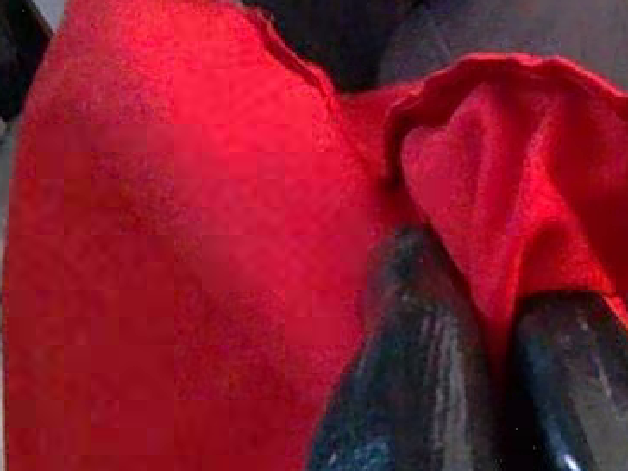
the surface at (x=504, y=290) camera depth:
2.7 in
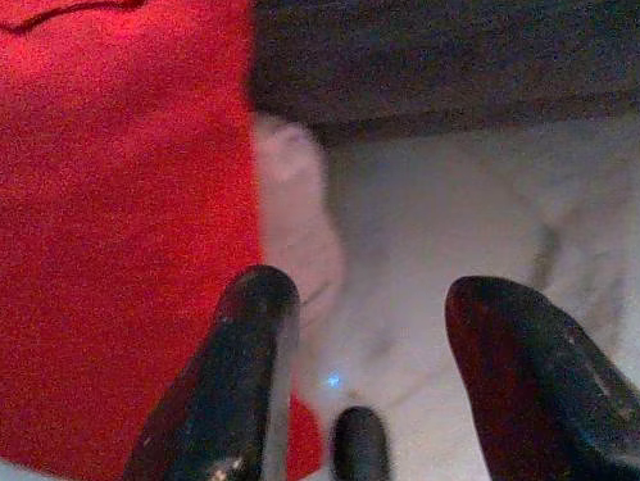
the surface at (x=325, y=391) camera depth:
25.5 in
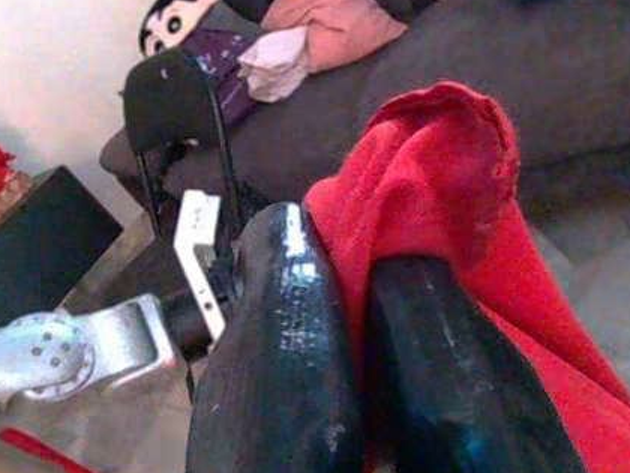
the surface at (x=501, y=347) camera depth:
2.5 in
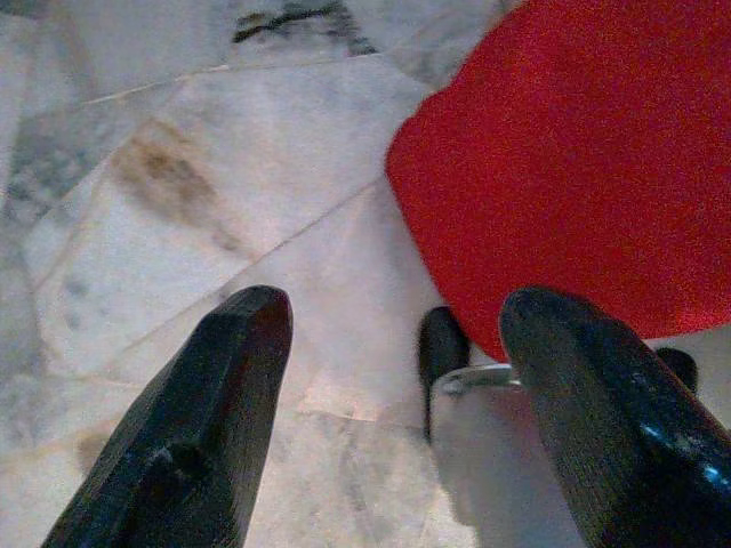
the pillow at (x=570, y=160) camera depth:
14.8 in
